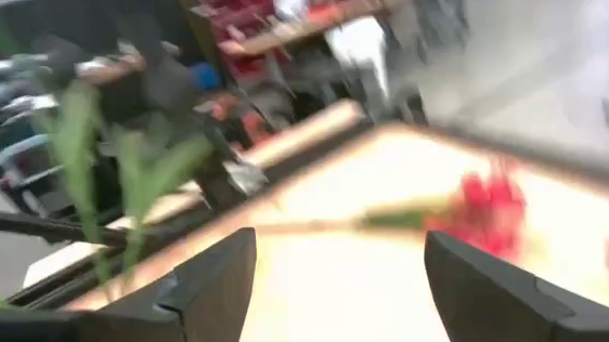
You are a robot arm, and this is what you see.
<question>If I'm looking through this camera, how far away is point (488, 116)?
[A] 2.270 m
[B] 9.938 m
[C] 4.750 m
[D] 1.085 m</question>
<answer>[A]</answer>
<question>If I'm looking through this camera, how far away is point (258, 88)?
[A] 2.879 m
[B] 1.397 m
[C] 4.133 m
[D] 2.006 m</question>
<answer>[C]</answer>
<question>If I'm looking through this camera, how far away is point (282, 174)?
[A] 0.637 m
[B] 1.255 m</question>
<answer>[A]</answer>
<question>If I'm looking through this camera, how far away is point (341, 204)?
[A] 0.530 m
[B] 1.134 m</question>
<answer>[A]</answer>
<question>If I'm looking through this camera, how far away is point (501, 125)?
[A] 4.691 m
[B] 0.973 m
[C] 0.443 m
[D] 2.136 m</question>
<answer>[D]</answer>
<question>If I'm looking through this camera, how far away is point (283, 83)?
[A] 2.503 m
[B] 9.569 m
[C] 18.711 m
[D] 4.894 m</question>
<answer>[A]</answer>
